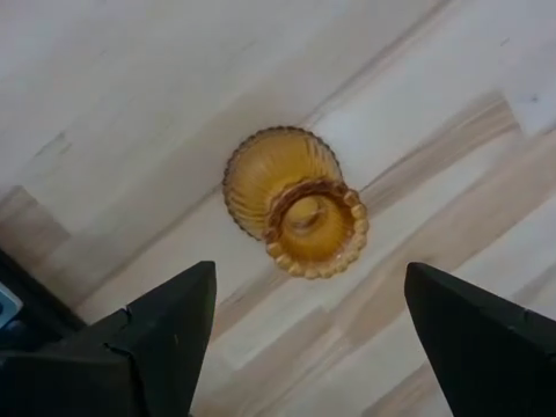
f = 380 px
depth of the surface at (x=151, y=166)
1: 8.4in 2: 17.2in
1
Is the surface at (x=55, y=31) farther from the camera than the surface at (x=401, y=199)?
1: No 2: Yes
1
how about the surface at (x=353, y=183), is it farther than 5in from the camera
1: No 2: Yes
2
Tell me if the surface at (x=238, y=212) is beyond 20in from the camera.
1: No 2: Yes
1
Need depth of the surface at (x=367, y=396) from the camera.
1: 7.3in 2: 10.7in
2
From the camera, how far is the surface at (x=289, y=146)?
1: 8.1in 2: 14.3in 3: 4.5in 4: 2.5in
1
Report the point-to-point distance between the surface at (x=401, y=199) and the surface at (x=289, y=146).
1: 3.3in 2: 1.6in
1
